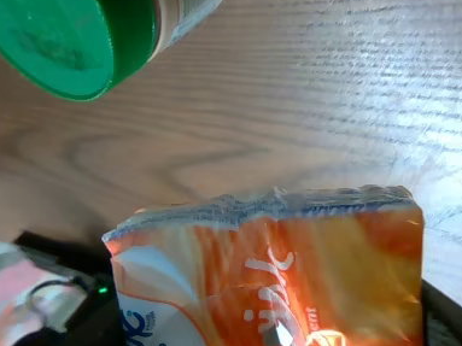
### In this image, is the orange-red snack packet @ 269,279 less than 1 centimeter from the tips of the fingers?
no

